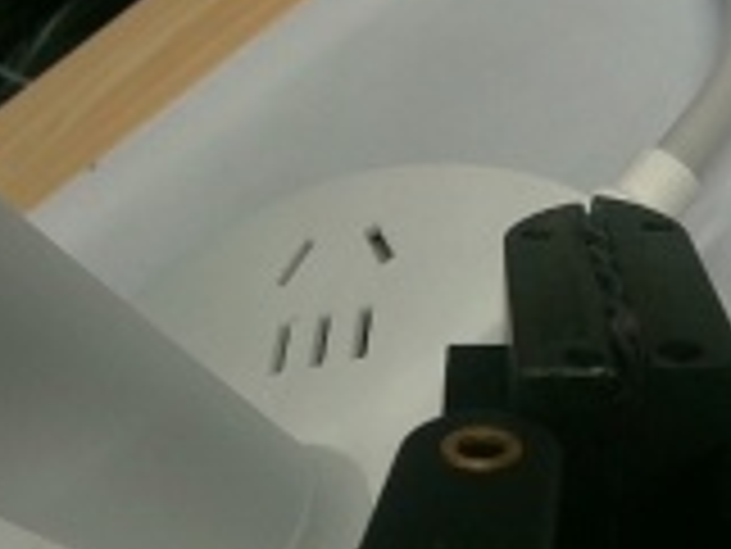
Between the spot at <479, 120> and the spot at <438, 269>, the nearer to the camera turns out to be the spot at <438, 269>.
In this photo, of the spot at <615, 528> and the spot at <65, 233>, the one closer to the camera is the spot at <615, 528>.
The z-distance from the camera to the spot at <161, 360> is four inches.
